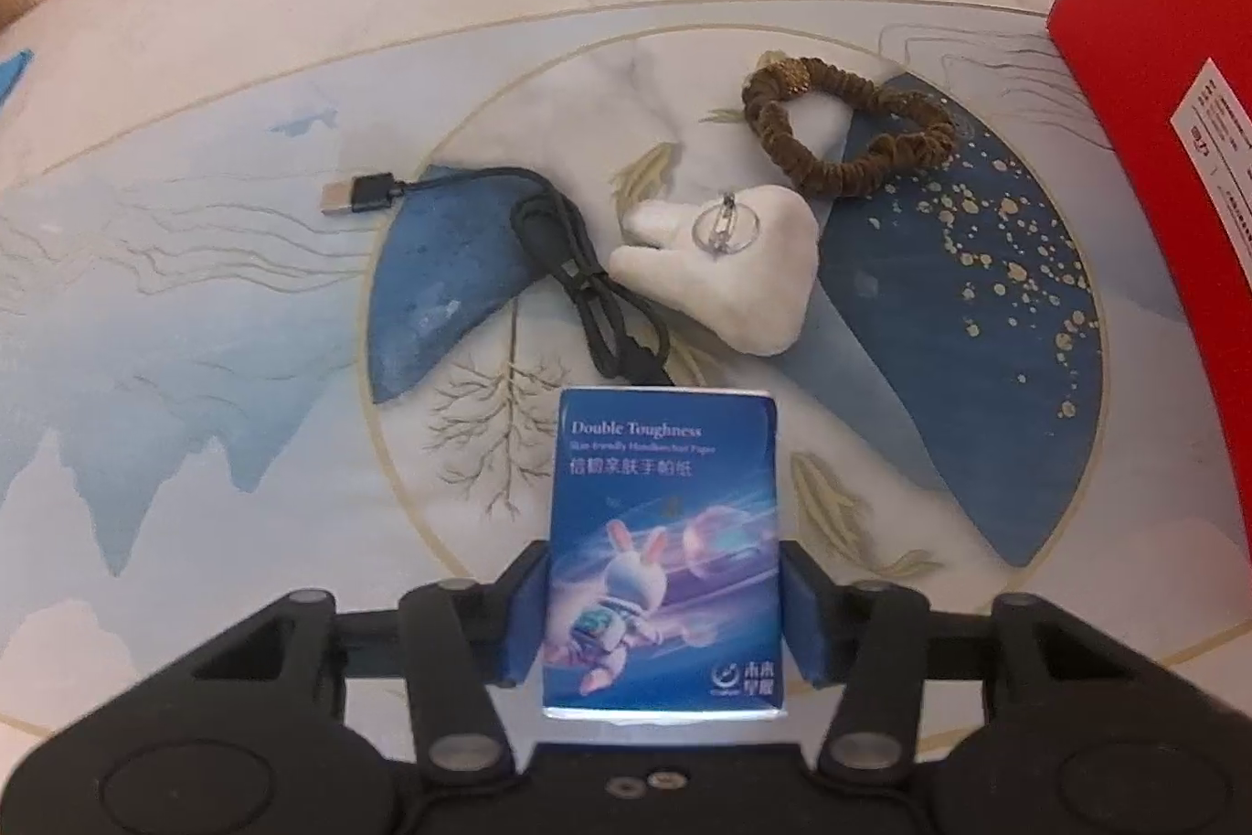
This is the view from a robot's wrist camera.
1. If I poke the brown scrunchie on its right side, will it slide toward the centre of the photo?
yes
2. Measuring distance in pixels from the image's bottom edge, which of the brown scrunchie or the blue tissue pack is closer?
the blue tissue pack
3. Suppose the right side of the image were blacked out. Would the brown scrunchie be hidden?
yes
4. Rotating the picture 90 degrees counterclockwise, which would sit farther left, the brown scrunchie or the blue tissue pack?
the brown scrunchie
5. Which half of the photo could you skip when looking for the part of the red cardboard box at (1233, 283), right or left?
left
